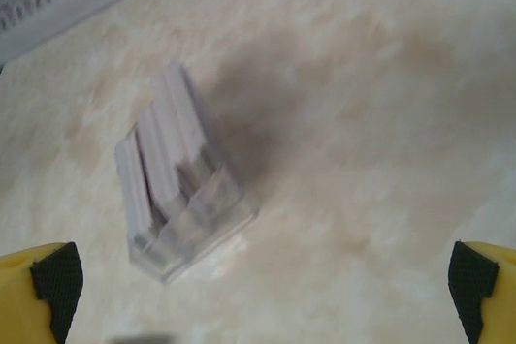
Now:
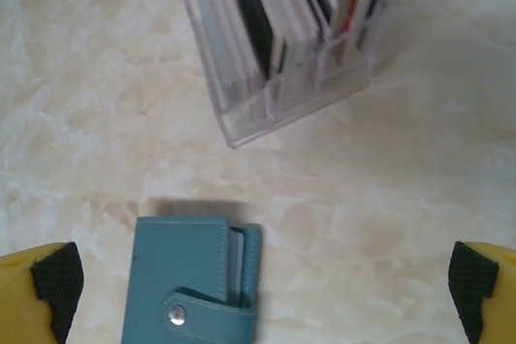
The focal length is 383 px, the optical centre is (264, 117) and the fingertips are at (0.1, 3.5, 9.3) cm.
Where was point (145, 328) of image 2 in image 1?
out of view
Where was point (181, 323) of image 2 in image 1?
out of view
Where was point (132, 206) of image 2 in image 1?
out of view
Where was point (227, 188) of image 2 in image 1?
[161, 321]
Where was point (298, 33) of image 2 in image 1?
[167, 194]
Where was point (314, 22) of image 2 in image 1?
[177, 185]
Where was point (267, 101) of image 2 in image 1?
[171, 243]
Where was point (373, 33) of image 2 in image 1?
[227, 182]
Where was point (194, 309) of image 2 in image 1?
out of view
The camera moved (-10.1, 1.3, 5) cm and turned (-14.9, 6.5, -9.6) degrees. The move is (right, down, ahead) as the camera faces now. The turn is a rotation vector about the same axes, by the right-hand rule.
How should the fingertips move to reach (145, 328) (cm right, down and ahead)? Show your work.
Same point in image 1: out of view, so can't triangulate
Estimated depth ≈ 21.5 cm
Right of the camera ≈ -6.7 cm
Down from the camera ≈ 12.0 cm
From the fingertips = (right, down, depth) - fingertips = (-6.7, 12.0, 21.5) - (0.1, 3.5, 9.3) = (-6.8, 8.5, 12.2) cm
Would closing now pinch that exact spot? no
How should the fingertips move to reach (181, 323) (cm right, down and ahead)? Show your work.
Same point in image 1: out of view, so can't triangulate
Estimated depth ≈ 20.3 cm
Right of the camera = (x - centre x) * depth / focal length = (181 - 264) * 20.3 / 383 = -4.4 cm
Down from the camera = (y - centre y) * depth / focal length = (323 - 117) * 20.3 / 383 = 10.9 cm
From the fingertips = (right, down, depth) - fingertips = (-4.4, 10.9, 20.3) - (0.1, 3.5, 9.3) = (-4.5, 7.4, 11.0) cm
Would closing now pinch that exact spot? no
